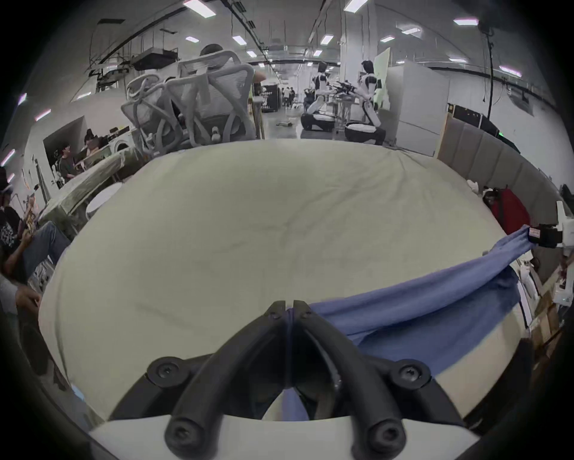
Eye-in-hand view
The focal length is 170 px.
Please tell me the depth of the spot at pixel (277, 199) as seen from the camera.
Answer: 1.3 ft
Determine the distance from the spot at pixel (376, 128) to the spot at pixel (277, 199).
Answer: 9.5 ft
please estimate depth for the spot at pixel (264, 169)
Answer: 1.8 ft
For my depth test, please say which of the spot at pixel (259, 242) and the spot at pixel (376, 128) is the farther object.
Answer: the spot at pixel (376, 128)
